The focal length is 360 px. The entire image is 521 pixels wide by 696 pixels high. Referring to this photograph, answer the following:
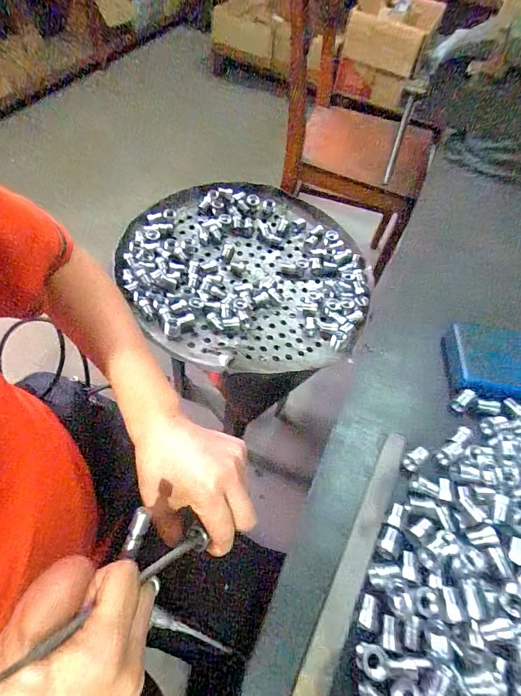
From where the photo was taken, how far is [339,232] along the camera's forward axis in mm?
621

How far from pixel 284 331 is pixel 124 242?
28.1cm

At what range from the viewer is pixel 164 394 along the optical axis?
0.30 metres

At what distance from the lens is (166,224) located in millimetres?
578

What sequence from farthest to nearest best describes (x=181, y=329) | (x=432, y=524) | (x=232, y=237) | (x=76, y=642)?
1. (x=232, y=237)
2. (x=181, y=329)
3. (x=432, y=524)
4. (x=76, y=642)

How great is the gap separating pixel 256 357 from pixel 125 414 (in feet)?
0.72

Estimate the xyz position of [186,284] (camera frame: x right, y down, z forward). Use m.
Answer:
(-0.110, -0.094, 0.526)

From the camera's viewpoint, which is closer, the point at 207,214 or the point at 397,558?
the point at 397,558

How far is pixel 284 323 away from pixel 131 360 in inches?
10.87

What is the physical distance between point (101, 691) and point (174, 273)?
1.475 feet

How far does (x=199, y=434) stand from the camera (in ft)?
0.95

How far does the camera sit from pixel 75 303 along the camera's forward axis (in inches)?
12.14

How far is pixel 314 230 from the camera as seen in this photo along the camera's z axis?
628 millimetres

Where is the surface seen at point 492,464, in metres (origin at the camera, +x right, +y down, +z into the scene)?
(0.237, 0.119, 0.366)

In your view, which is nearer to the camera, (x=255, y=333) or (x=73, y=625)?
(x=73, y=625)

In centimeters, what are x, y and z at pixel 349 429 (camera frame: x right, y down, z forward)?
(10.0, 9.2, 40.2)

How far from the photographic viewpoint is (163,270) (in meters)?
0.53

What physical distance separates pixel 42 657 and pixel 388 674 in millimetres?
249

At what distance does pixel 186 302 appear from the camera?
503 millimetres

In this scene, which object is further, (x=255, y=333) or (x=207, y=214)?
(x=207, y=214)

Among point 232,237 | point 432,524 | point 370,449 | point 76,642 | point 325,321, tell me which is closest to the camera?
point 76,642

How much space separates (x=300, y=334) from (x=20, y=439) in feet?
1.19

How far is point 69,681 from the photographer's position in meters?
0.17
